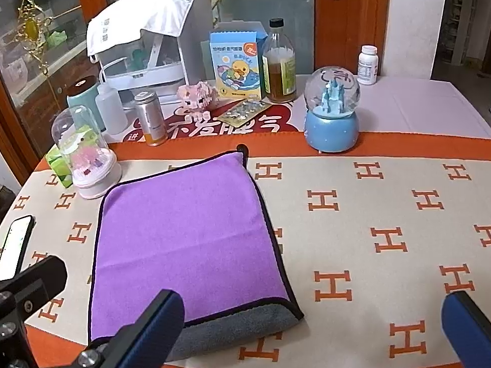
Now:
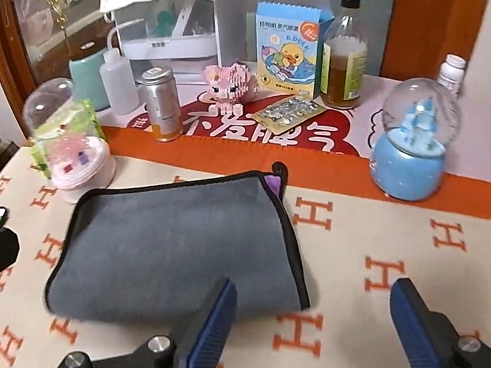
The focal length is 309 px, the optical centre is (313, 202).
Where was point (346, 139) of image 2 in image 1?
[288, 122]
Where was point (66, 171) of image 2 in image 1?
[85, 174]
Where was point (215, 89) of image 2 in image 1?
[187, 103]
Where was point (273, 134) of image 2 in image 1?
[235, 128]
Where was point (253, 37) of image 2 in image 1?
[209, 60]
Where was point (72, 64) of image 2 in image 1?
[69, 99]
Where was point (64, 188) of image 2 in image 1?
[85, 186]
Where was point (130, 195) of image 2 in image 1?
[139, 182]
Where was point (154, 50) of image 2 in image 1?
[135, 80]
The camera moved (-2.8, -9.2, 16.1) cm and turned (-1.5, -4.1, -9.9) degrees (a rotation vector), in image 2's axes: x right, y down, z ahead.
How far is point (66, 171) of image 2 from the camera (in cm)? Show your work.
Same point in image 1: (85, 174)
Lens distortion: too large to triangulate
Depth ~ 33.4 cm
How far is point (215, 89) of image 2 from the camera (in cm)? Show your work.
Same point in image 1: (187, 103)
Lens distortion: too large to triangulate
Depth ~ 47.1 cm
